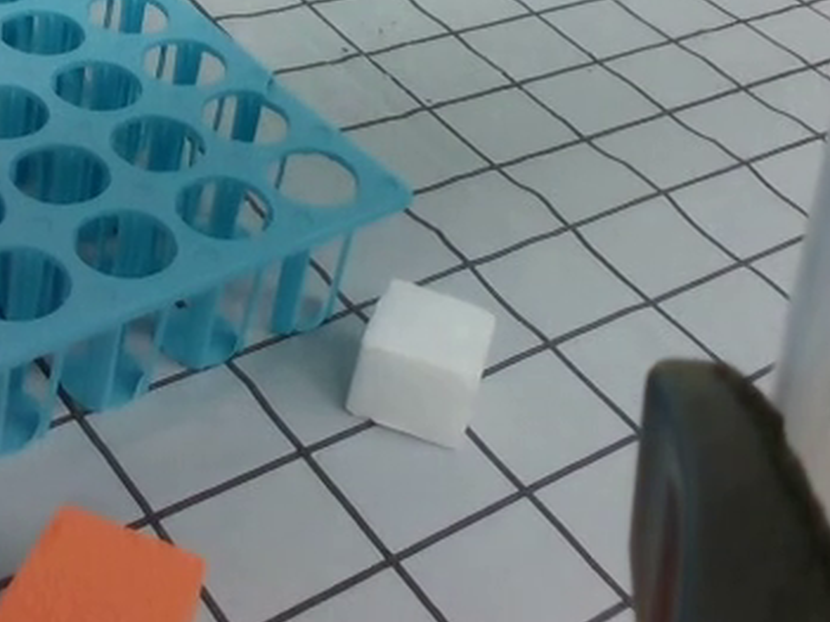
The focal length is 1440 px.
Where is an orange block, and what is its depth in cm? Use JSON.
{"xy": [105, 592], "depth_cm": 30.7}
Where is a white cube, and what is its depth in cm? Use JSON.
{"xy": [424, 344], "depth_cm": 40.4}
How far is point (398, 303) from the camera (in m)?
0.416
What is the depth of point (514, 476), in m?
0.406
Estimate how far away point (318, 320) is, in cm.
43.8
